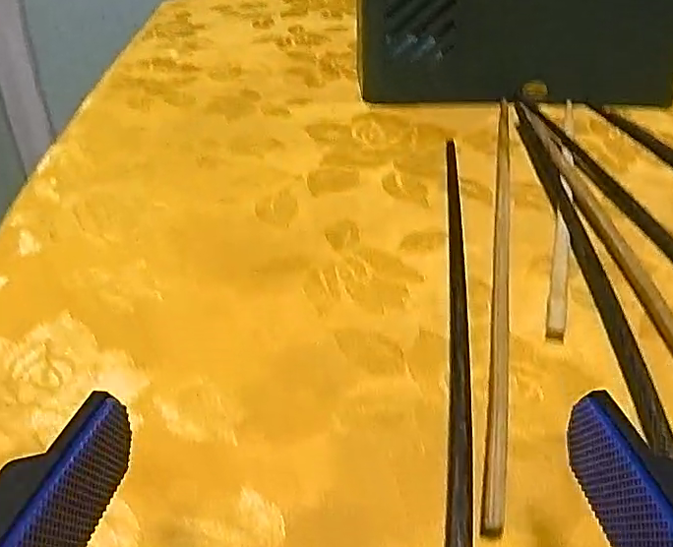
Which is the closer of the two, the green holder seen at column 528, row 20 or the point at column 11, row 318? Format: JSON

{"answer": "point at column 11, row 318"}

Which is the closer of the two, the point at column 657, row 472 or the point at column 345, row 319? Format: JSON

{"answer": "point at column 657, row 472"}

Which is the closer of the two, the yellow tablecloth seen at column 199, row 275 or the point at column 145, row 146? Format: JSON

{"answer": "yellow tablecloth seen at column 199, row 275"}

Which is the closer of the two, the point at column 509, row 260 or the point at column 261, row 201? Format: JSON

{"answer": "point at column 509, row 260"}

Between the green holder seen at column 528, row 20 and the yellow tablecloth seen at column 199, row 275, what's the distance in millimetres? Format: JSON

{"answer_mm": 233}

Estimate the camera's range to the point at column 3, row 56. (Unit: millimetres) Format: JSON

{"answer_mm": 990}

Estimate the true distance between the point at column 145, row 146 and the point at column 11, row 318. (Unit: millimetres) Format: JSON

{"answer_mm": 141}

